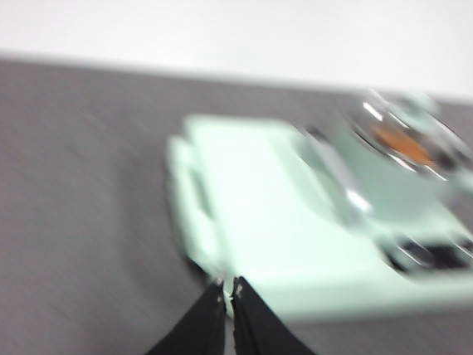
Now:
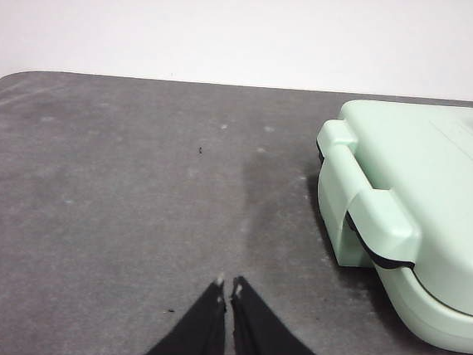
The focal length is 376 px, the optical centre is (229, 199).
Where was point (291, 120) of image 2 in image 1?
[159, 110]
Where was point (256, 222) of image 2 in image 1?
[120, 219]
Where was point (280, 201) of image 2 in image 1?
[141, 197]
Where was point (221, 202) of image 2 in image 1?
[92, 202]
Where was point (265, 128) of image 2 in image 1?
[134, 119]
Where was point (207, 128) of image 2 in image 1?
[81, 119]
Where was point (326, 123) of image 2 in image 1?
[171, 139]
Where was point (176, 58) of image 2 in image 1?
[46, 34]
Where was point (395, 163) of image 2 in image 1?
[210, 188]
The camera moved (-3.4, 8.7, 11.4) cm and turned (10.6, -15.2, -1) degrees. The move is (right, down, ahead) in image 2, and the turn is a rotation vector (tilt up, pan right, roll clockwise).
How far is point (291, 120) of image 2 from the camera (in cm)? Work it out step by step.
Same point in image 1: (159, 110)
Lens distortion: small
With the camera's turn undone = (159, 110) rotated by (-10.6, 15.2, 1) degrees = (261, 182)
Shift in y = 182 − 120 = 62 px
Pixels from centre = 182 − 199 = -17 px
Depth = (focal length × move down − pixels from centre × move ahead) / shift = (376 × 8.7 − (-17) × 11.4) / 62 = (3271.2 − (-193.8)) / 62 = 3465 / 62 = 55.9 cm
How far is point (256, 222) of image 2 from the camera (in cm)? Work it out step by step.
Same point in image 1: (120, 219)
Lens distortion: small
With the camera's turn undone = (120, 219) rotated by (-10.6, 15.2, 1) degrees = (221, 287)
Shift in y = 287 − 222 = 65 px
Pixels from centre = 287 − 199 = 88 px
Depth = (focal length × move down − pixels from centre × move ahead) / shift = (376 × 8.7 − 88 × 11.4) / 65 = (3271.2 − 1003.2) / 65 = 2268 / 65 = 34.9 cm
